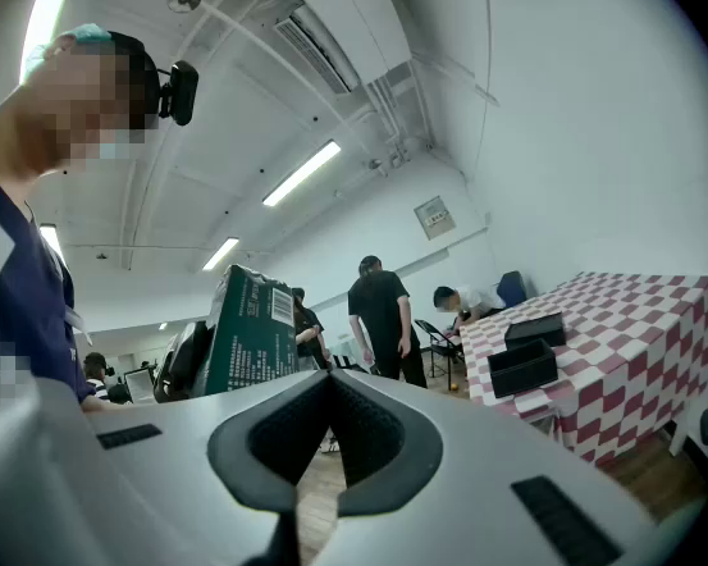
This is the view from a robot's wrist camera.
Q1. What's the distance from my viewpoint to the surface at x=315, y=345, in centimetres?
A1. About 233.5 centimetres from the camera.

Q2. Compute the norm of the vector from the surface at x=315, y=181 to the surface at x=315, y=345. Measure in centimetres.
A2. It's about 257.8 centimetres.

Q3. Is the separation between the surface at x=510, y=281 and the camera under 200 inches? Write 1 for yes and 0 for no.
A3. 1

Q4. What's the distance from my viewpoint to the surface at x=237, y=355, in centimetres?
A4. Close to 12.4 centimetres.

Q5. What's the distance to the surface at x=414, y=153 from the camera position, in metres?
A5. Depth: 2.774 metres.

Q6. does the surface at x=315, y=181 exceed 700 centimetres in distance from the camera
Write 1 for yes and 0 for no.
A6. 0

